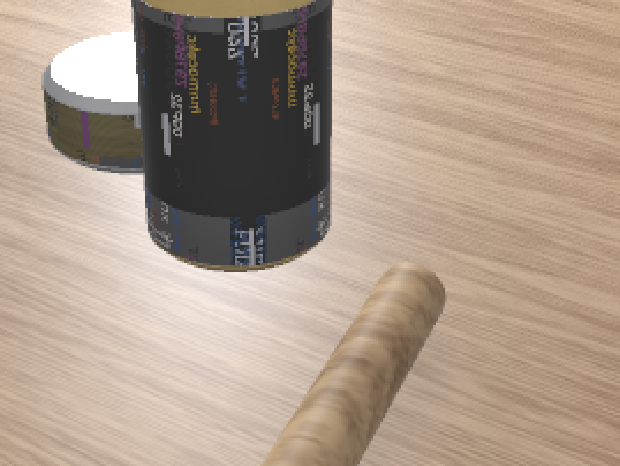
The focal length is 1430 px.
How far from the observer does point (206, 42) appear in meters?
0.500

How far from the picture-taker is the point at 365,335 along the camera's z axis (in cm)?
46.8

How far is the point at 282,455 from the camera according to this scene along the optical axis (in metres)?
0.415

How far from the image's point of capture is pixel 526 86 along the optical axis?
699 mm

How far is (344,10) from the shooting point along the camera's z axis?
0.787 meters

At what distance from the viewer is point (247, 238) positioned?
539mm

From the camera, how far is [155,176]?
543 mm

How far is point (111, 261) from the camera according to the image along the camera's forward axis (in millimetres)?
557
